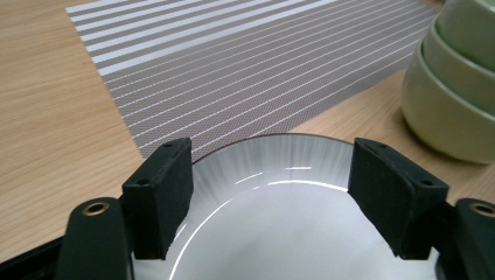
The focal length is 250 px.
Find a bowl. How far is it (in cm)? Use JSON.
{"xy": [469, 140], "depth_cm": 20.9}
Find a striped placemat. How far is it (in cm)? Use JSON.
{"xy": [222, 70], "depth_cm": 33.8}
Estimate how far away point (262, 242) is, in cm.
17.6
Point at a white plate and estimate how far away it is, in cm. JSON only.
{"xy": [276, 225], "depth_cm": 18.4}
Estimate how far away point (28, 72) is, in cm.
23.0
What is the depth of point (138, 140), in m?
0.218
